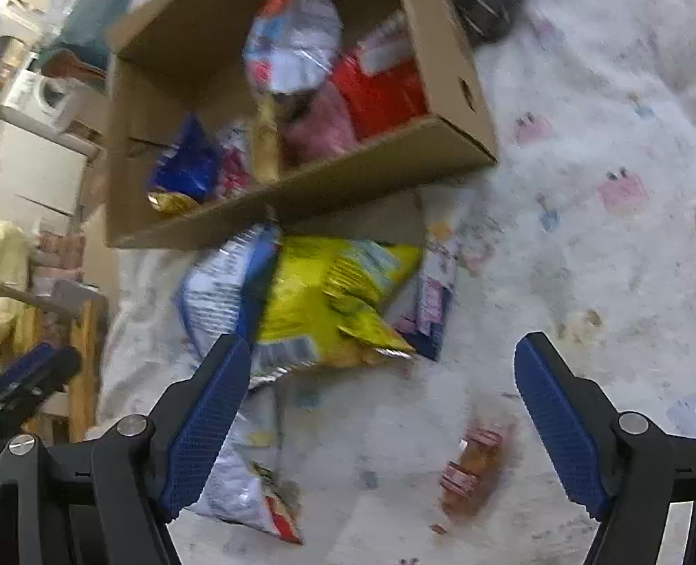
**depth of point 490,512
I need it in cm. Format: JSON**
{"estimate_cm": 15.8}

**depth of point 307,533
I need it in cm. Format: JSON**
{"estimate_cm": 22.3}

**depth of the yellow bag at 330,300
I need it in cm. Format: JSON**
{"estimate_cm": 19.9}

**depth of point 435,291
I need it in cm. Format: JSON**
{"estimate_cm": 21.4}

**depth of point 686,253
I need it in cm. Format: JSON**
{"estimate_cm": 13.8}

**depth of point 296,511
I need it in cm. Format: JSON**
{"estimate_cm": 23.4}

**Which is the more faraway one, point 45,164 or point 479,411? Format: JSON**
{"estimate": "point 45,164"}

